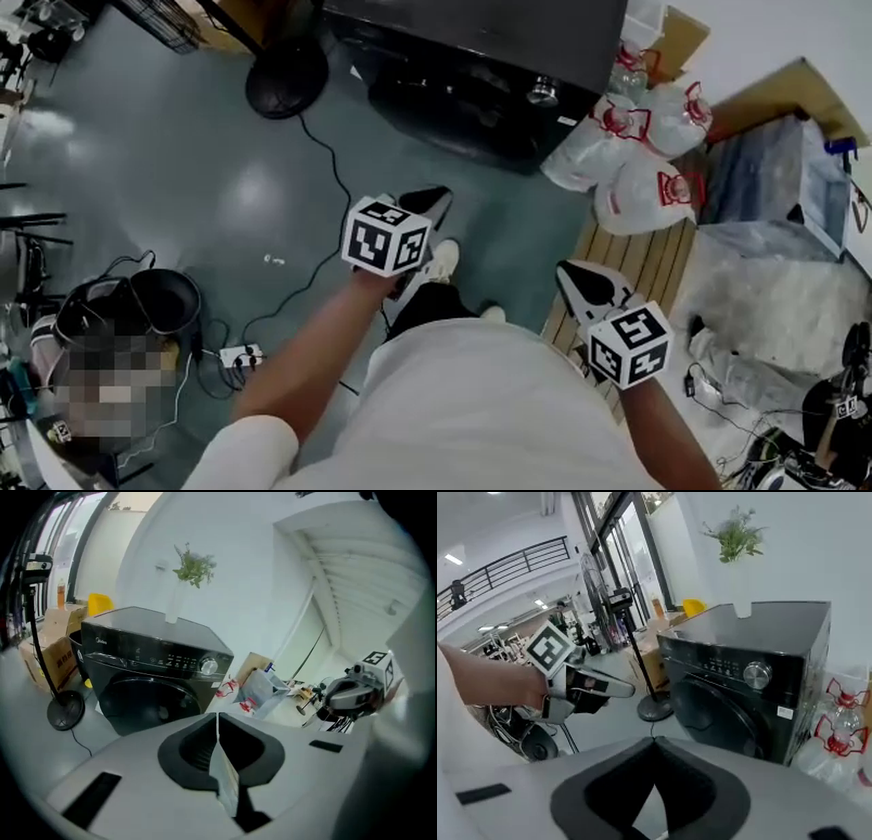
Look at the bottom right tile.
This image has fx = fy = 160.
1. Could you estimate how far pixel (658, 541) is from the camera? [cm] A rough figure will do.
174 cm.
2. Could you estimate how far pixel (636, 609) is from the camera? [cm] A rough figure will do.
291 cm.
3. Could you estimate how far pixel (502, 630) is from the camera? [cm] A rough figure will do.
430 cm.
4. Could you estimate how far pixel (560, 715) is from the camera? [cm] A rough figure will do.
24 cm.
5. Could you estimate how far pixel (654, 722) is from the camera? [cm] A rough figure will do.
140 cm.
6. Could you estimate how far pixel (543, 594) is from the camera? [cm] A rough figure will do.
439 cm.
